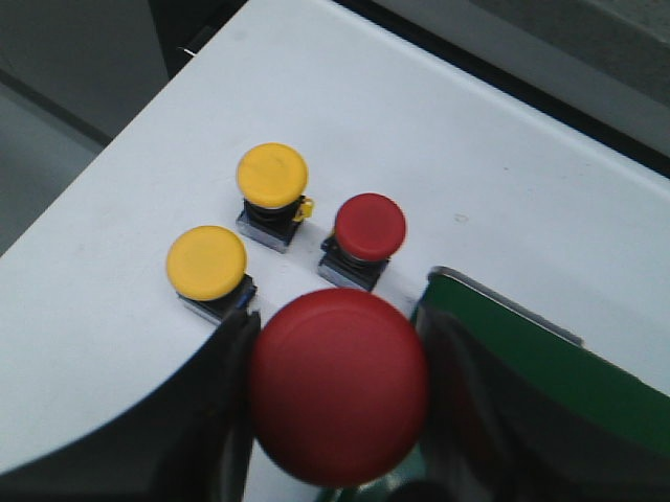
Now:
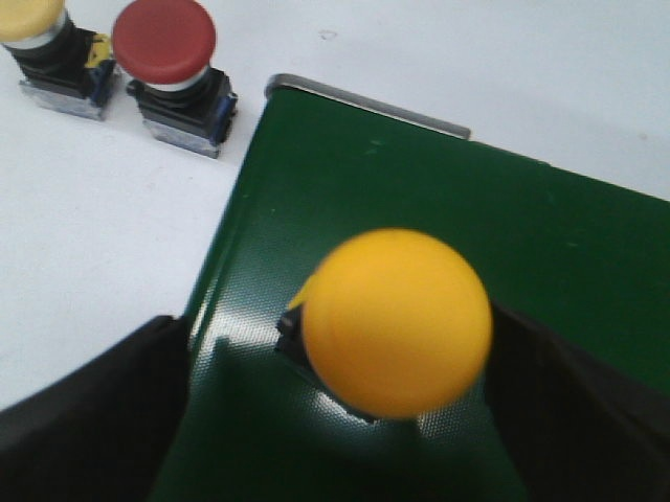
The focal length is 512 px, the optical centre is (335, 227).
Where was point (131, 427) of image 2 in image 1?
on the gripper
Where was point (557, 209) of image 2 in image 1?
[642, 418]
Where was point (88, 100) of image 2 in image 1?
[283, 241]
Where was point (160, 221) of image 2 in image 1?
hidden
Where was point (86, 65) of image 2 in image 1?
[293, 219]
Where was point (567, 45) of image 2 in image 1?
[652, 265]
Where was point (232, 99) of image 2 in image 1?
[386, 260]
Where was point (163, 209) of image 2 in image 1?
hidden
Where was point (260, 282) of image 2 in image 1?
hidden
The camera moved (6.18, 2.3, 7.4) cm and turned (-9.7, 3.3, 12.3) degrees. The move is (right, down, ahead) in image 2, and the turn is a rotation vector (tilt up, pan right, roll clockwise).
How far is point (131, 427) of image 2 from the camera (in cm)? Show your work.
Match in image 1: it moves with the camera, so can't triangulate
Depth ≈ 9.3 cm
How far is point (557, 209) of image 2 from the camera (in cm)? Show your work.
Match in image 1: (642, 418)
Lens distortion: small
Corrected for the turn = (642, 418) rotated by (9.7, -3.3, -12.3) degrees = (615, 260)
Shift in x = 615 - 557 = 58 px
Pixels from centre = 615 - 335 = 280 px
Depth = (focal length · move right - pixels from centre · move ahead) / shift = (512 · 6.18 - 280 · 7.4) / 58 = (3164.16 - 2072) / 58 = 1092.16 / 58 = 18.8 cm
